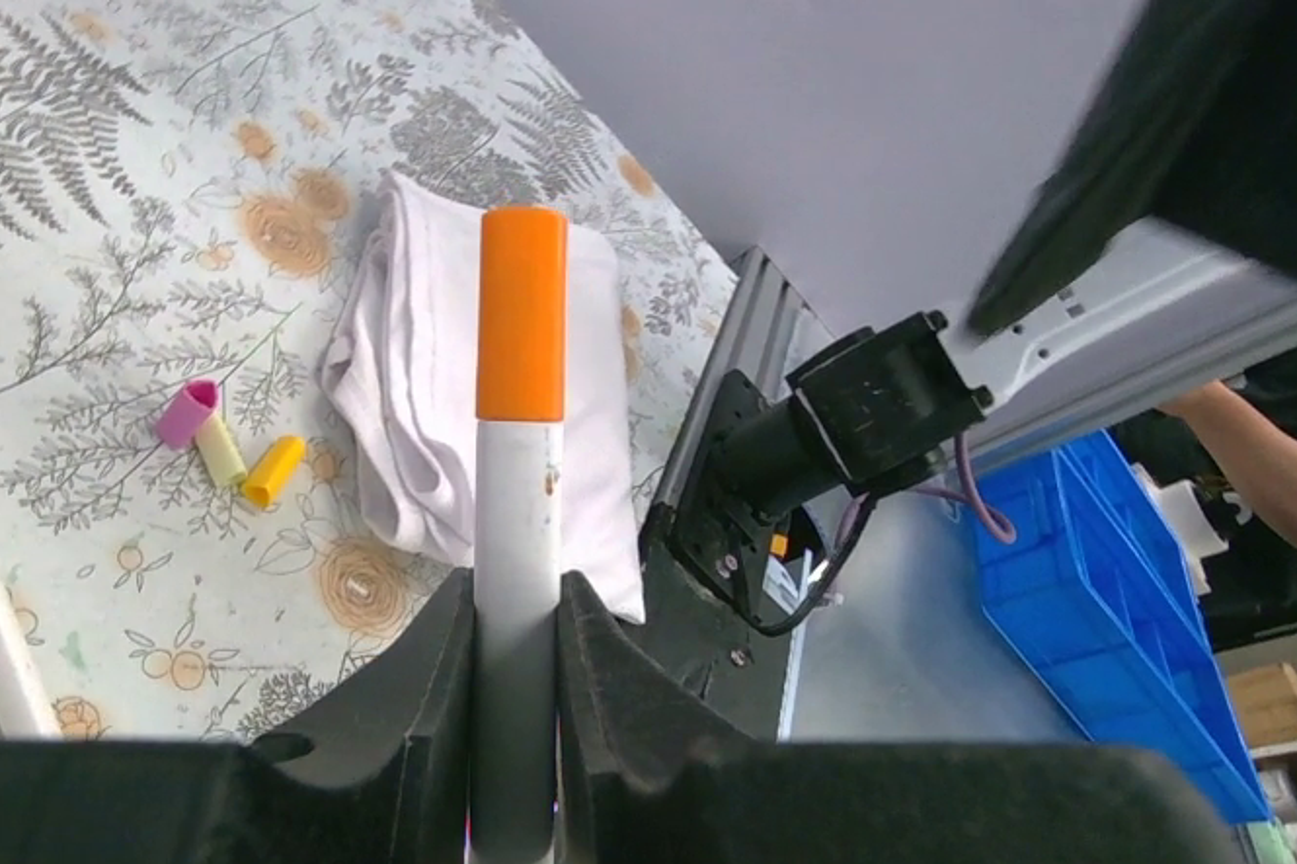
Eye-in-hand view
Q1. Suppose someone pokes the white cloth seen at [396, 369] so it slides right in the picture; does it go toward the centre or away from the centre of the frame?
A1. toward the centre

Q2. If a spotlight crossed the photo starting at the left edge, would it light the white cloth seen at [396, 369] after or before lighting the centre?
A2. before

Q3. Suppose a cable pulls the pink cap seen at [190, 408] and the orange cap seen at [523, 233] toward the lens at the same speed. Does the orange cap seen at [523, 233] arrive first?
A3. yes

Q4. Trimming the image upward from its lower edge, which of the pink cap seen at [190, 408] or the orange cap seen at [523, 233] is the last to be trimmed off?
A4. the orange cap

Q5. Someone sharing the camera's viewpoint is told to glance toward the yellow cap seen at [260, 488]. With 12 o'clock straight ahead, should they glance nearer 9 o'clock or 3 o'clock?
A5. 9 o'clock

